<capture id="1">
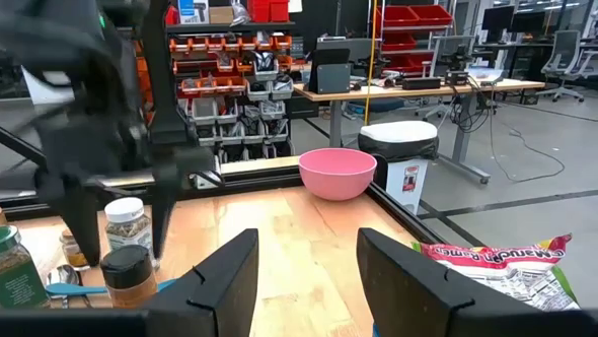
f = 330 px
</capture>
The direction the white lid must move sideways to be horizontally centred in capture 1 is right.
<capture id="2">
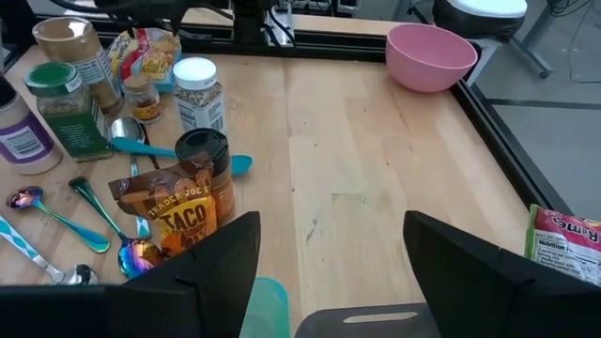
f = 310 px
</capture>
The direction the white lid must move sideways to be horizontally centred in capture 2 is right.
